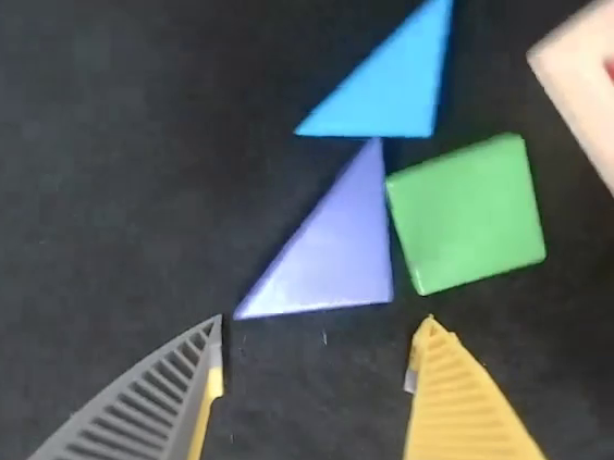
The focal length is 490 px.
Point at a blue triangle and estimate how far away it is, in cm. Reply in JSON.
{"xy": [391, 87], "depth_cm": 12.2}
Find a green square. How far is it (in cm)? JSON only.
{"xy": [467, 212], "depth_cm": 12.9}
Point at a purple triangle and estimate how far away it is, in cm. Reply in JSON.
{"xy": [331, 256], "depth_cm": 14.1}
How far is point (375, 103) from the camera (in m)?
0.124
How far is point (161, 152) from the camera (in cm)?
14.2
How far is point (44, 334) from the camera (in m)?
0.168
